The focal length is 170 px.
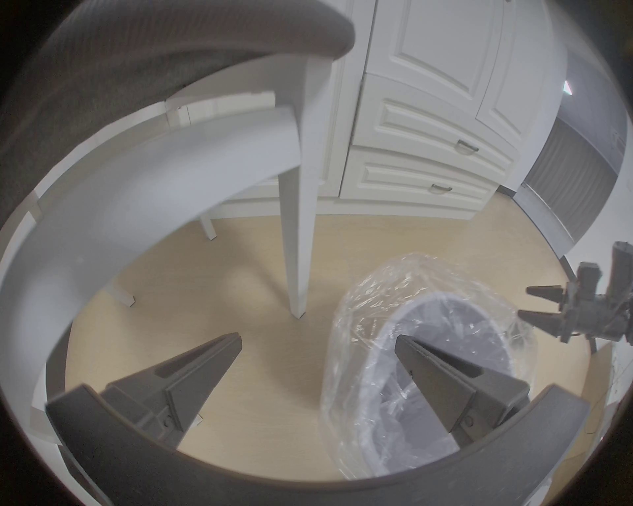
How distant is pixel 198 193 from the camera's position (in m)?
0.063

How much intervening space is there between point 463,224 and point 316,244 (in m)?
0.784

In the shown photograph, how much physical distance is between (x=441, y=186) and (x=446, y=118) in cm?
26.4

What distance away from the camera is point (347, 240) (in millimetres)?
548

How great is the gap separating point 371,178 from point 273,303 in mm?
460

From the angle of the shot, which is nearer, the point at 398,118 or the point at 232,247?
the point at 398,118

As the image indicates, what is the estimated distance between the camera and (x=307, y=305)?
1.322 ft

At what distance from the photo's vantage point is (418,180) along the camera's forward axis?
1.660 ft

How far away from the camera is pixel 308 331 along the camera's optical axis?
1.199 feet

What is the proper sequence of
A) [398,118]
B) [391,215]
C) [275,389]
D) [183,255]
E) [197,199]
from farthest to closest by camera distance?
[391,215]
[183,255]
[398,118]
[275,389]
[197,199]

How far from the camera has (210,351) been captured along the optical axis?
0.064 m

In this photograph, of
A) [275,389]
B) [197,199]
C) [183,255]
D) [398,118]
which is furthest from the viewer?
[183,255]

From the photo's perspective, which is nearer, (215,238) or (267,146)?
(267,146)

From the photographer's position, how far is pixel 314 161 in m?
0.115

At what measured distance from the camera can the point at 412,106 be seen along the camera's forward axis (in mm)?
310

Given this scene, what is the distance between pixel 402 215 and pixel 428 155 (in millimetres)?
275

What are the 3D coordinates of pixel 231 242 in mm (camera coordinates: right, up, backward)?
(-261, 33, -497)

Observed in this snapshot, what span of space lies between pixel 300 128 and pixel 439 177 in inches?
25.33

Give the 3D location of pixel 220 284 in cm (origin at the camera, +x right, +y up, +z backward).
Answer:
(-25.1, -8.2, -40.9)

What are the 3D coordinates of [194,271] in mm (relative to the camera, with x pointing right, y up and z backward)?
(-346, -52, -421)

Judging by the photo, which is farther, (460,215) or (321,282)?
(460,215)

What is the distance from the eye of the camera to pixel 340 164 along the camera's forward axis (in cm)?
44.9

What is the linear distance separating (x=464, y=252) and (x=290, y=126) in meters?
0.804
